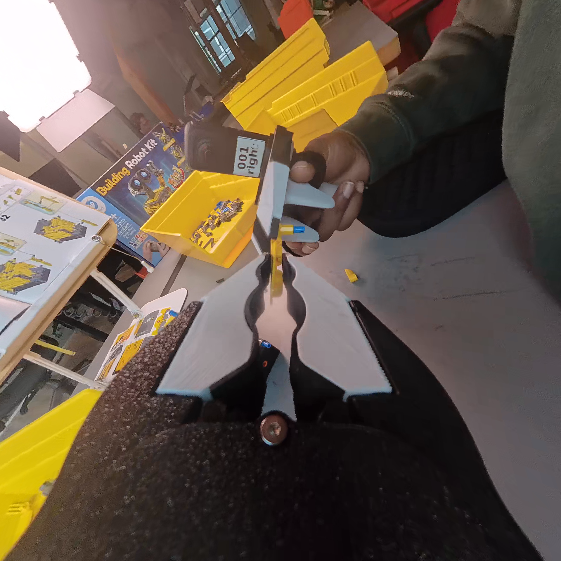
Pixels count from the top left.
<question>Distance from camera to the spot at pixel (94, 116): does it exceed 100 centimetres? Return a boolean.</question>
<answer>False</answer>
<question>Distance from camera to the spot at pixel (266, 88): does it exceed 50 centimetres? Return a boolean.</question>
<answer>True</answer>
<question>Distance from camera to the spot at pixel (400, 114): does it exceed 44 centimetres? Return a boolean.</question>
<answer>False</answer>
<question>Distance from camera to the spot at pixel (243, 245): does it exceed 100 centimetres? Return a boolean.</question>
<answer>False</answer>
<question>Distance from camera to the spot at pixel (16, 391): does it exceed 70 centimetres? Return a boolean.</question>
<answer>True</answer>
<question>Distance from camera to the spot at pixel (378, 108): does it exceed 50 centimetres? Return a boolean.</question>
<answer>False</answer>
